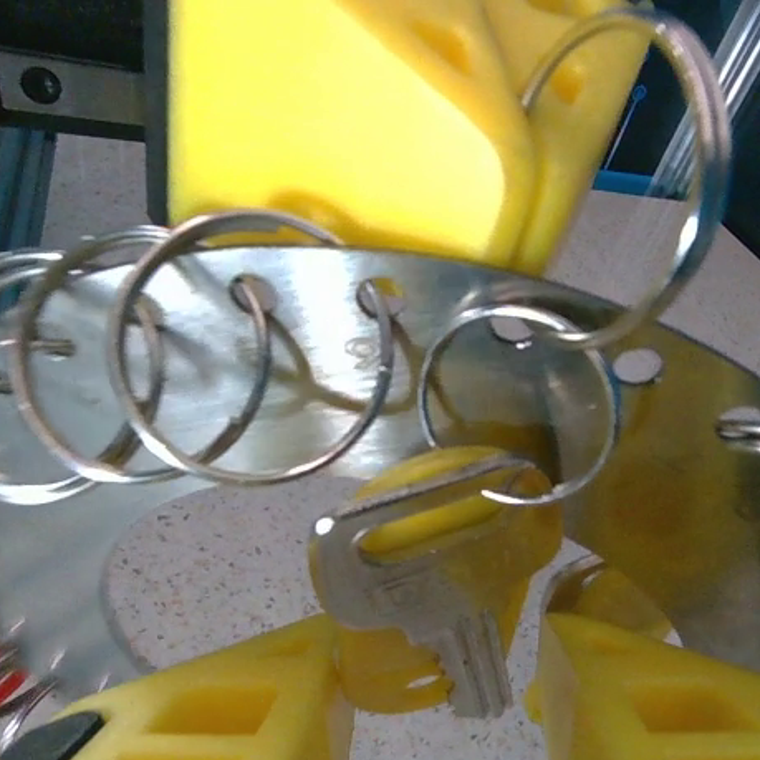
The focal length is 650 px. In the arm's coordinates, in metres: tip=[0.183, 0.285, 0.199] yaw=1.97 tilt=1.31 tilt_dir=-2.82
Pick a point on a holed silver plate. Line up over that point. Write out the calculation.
Holed silver plate: pixel (734, 514)
Where the gripper would land: (447, 644)
Offset right in the picture ≈ 0.024 m
Offset up in the picture ≈ 0.001 m
Picture right, in the arm's axes = (cos(yaw), sin(yaw)) = (cos(1.97), sin(1.97)) = (-0.389, 0.921)
Picture up, in the arm's axes = (-sin(yaw), cos(yaw)) = (-0.921, -0.389)
Move = offset right · picture right + offset up · picture up = 0.024 · (-0.389, 0.921) + 0.001 · (-0.921, -0.389) = (-0.010, 0.022) m
New position = tip + move = (0.183, 0.285) + (-0.010, 0.022) = (0.173, 0.307) m
Distance to move = √((-0.010)² + 0.022²) = 0.024 m
Lined up before moving (within 0.02 m)? 0.024 ≥ 0.02, so no
